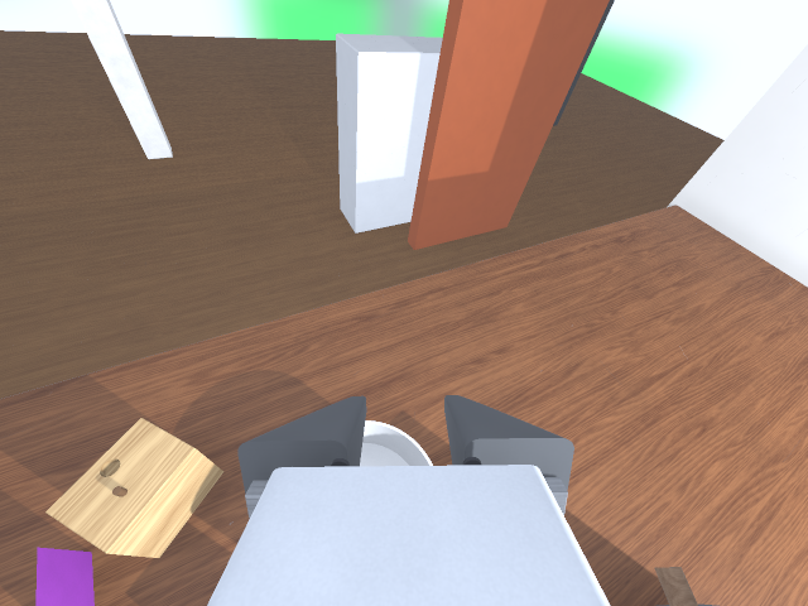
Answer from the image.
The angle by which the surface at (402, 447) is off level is 87 deg.
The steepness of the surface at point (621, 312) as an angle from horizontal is 0 deg.
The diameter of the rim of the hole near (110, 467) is 1.1 cm.
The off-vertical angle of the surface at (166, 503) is 0 deg.
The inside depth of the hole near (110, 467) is 0.7 cm.
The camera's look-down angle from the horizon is 50 deg.
